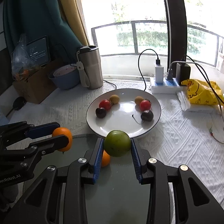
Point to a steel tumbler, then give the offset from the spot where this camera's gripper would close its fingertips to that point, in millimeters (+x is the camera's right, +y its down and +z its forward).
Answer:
[90, 67], offset (-82, -191, 211)

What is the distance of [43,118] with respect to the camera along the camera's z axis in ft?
1.05

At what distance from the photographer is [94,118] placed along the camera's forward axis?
263 mm

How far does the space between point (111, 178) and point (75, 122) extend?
0.18 meters

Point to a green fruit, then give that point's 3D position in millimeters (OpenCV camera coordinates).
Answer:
(117, 146), at (5, 36, 109)

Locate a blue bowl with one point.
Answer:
(65, 77)

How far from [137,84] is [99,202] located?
375 millimetres

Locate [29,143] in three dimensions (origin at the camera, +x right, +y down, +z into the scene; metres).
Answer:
(-0.258, 0.096, 0.243)

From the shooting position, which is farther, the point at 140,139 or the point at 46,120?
the point at 46,120

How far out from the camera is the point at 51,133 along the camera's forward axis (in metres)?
0.15

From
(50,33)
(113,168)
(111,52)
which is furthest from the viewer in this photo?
(111,52)

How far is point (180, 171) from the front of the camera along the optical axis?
0.189ft

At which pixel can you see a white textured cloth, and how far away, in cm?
[187, 146], 16.6 cm

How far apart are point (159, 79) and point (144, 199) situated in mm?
324

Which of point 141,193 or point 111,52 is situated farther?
point 111,52

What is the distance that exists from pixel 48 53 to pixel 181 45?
1.962 ft

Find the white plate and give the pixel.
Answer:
[123,128]

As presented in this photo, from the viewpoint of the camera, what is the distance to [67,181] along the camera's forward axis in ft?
0.18

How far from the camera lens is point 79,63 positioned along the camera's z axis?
1.051 ft

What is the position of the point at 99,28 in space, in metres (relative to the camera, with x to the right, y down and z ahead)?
(-0.251, -1.514, 1.489)

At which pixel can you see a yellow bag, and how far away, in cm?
[202,94], 18.8 cm

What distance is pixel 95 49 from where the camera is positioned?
1.027 ft

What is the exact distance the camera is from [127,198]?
125 mm
